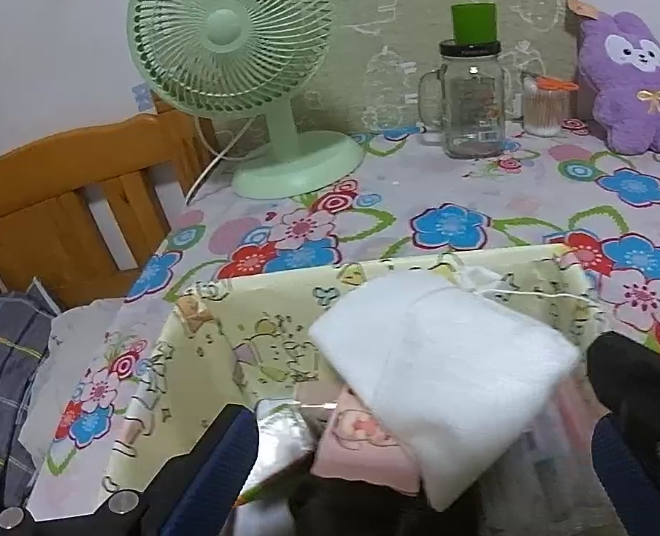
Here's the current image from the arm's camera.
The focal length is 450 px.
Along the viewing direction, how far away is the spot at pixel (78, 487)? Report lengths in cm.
24.9 cm.

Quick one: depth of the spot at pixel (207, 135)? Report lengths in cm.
66.0 cm.

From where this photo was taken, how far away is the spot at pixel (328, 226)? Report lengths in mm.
446 mm.

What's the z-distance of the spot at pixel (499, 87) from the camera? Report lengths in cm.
46.5 cm.

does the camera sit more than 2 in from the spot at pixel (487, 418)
Yep.

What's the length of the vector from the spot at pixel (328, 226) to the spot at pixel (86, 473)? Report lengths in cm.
31.3 cm.

